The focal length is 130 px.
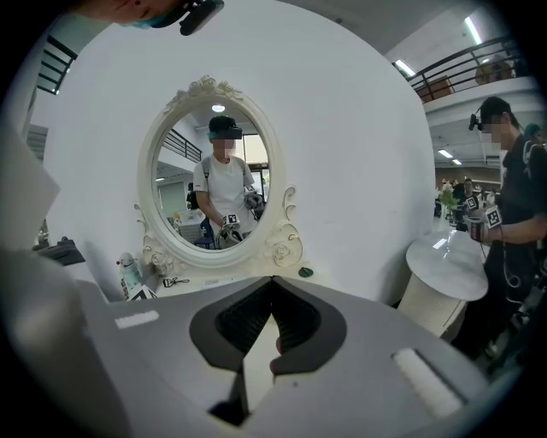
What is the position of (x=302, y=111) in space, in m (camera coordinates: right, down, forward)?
(0.112, -0.397, 0.411)

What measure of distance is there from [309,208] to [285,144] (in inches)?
10.03

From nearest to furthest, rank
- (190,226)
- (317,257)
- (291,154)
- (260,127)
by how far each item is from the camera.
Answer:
(260,127) < (291,154) < (317,257) < (190,226)

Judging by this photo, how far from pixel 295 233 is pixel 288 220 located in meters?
0.057

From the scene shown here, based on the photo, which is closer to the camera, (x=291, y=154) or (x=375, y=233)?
(x=291, y=154)

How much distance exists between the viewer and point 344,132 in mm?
454

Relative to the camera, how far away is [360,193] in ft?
1.713

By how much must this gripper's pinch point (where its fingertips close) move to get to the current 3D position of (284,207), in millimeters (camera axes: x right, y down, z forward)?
(47, -80, 342)

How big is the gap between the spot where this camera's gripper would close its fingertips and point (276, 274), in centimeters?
40.7

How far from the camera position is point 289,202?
1.465ft

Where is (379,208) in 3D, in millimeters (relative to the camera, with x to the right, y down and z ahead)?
(559, -36, 561)

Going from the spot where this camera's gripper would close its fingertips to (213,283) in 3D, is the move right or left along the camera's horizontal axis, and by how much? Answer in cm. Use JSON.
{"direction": "left", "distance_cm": 19.8}

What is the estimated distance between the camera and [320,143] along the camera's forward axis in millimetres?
447

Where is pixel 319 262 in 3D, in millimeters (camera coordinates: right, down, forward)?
(210, 212, 547)

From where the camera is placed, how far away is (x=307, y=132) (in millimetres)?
429

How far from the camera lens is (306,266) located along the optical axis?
495 mm

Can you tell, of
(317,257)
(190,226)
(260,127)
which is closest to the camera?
(260,127)

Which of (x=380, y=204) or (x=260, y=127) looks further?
(x=380, y=204)

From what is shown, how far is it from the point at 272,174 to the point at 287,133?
0.165 m

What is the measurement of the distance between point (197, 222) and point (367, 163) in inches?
133.57

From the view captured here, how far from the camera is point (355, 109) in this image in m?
0.446

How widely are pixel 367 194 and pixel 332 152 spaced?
0.273 m

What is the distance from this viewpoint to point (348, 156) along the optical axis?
1.570 ft

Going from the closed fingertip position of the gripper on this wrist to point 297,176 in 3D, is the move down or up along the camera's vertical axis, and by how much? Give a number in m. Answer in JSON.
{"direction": "up", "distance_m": 0.194}

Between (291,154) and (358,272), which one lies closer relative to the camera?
(291,154)

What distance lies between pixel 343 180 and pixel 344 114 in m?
0.303

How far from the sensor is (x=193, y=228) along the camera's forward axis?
9.307 ft
